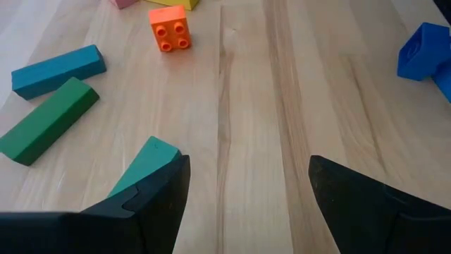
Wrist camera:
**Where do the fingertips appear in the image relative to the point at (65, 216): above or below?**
above

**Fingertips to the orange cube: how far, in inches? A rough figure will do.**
6 inches

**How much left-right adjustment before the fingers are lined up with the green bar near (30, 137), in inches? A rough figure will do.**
left by 6 inches

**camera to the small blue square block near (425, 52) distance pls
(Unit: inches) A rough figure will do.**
7 inches

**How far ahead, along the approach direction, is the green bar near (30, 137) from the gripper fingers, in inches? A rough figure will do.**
2 inches

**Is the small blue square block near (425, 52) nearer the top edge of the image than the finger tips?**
yes

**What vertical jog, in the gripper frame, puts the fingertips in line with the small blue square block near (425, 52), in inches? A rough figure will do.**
up by 2 inches

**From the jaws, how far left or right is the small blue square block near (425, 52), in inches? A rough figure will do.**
right by 6 inches

